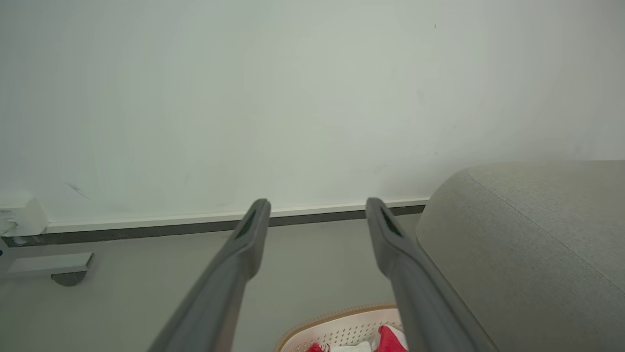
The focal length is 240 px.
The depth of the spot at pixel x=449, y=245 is 53.7 centimeters.
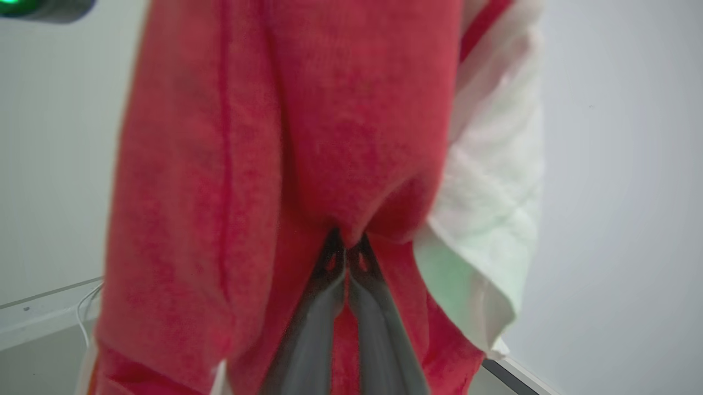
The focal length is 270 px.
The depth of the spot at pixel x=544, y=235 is 52.4 centimeters.
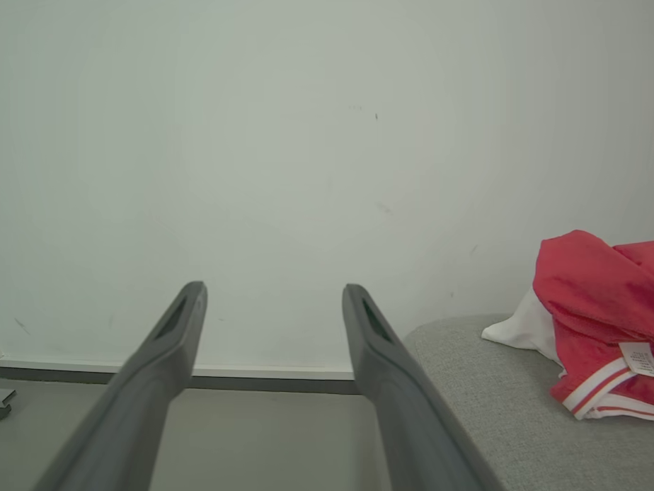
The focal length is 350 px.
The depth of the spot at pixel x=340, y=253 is 70.3 centimeters.
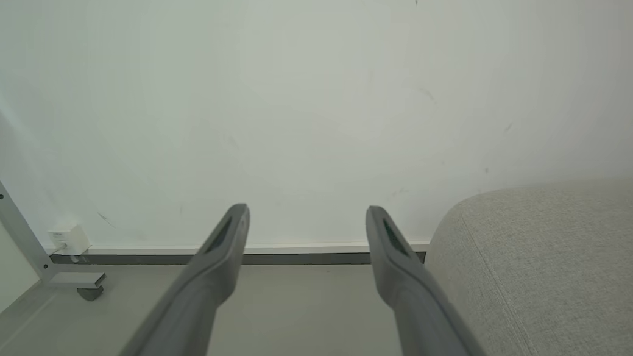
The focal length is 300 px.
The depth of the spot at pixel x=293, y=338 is 63.4 centimeters.
